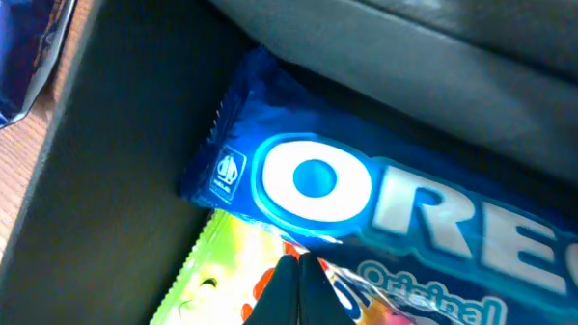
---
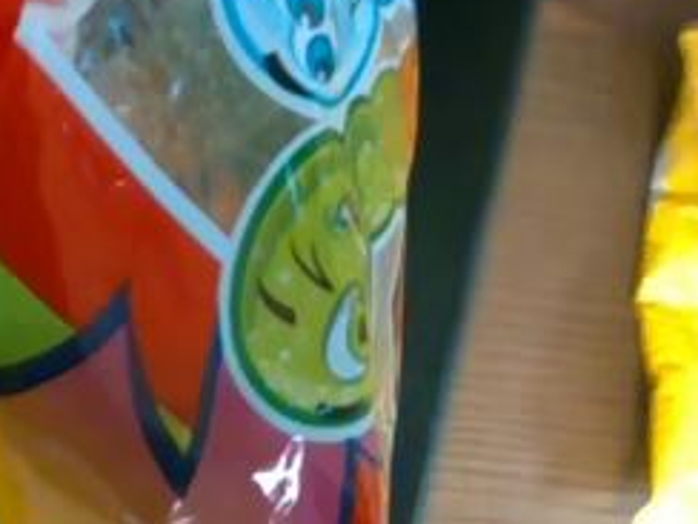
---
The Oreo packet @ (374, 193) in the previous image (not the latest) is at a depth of 3.5 inches.
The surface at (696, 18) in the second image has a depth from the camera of 12.3 inches.
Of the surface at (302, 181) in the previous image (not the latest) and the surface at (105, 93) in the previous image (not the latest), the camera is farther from the surface at (302, 181) in the previous image (not the latest).
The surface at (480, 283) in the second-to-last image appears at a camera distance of 3.1 inches.
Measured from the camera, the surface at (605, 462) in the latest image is 12.8 inches away.
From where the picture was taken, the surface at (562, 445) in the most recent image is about 12.4 inches away.
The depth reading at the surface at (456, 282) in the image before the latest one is 3.2 inches.
